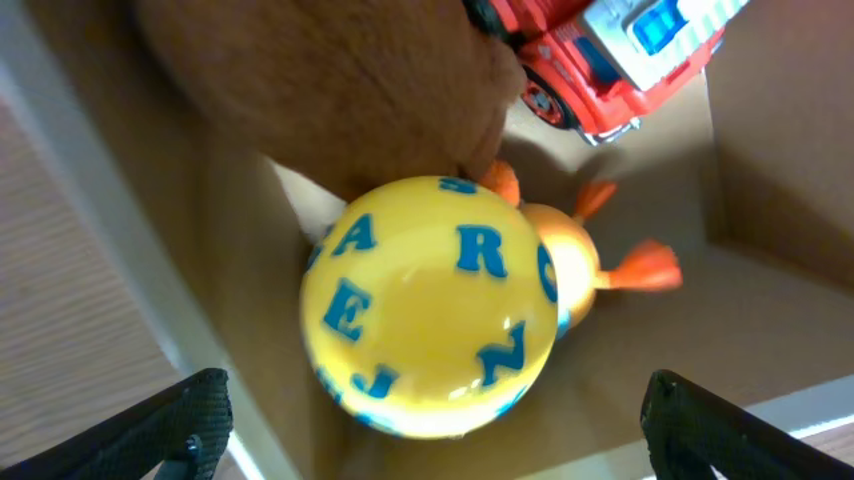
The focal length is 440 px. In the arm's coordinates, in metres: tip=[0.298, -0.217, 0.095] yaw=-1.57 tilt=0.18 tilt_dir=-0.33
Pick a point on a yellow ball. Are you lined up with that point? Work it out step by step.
Yellow ball: at (431, 294)
Spot straight below the gripper: (425, 394)
Offset right in the image: about 0.001 m
Offset up in the image: about 0.024 m
Image right, in the arm's axes = (cos(yaw), sin(yaw)) = (cos(-1.57), sin(-1.57)) = (0.001, -1.000)
Image up, in the arm's axes = (-sin(yaw), cos(yaw)) = (1.000, 0.001)
Move = offset right * image right + offset up * image up = 0.001 * (0.001, -1.000) + 0.024 * (1.000, 0.001) = (0.024, -0.001) m
New position = tip + move = (0.298, -0.217) + (0.024, -0.001) = (0.322, -0.218) m
Length of the move = sqrt(0.024^2 + (-0.001)^2) = 0.024 m
Lined up (within 0.02 m)? 0.024 >= 0.02, so no
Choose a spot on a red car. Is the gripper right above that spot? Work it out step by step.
Red car: at (611, 52)
Spot straight below the gripper: (425, 394)
Offset right in the image: about 0.052 m
Offset up in the image: about 0.076 m
Image right, in the arm's axes = (cos(yaw), sin(yaw)) = (cos(-1.57), sin(-1.57)) = (0.001, -1.000)
Image up, in the arm's axes = (-sin(yaw), cos(yaw)) = (1.000, 0.001)
Move = offset right * image right + offset up * image up = 0.052 * (0.001, -1.000) + 0.076 * (1.000, 0.001) = (0.076, -0.052) m
New position = tip + move = (0.298, -0.217) + (0.076, -0.052) = (0.374, -0.269) m
Length of the move = sqrt(0.076^2 + (-0.052)^2) = 0.092 m
Lined up (within 0.02 m)? 0.092 >= 0.02, so no
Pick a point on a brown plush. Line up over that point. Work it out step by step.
Brown plush: at (366, 88)
Spot straight below the gripper: (425, 394)
Offset right in the image: about -0.013 m
Offset up in the image: about 0.065 m
Image right, in the arm's axes = (cos(yaw), sin(yaw)) = (cos(-1.57), sin(-1.57)) = (0.001, -1.000)
Image up, in the arm's axes = (-sin(yaw), cos(yaw)) = (1.000, 0.001)
Move = offset right * image right + offset up * image up = -0.013 * (0.001, -1.000) + 0.065 * (1.000, 0.001) = (0.065, 0.013) m
New position = tip + move = (0.298, -0.217) + (0.065, 0.013) = (0.363, -0.204) m
Length of the move = sqrt(0.065^2 + 0.013^2) = 0.066 m
Lined up before moving (within 0.02 m)? 0.066 >= 0.02, so no
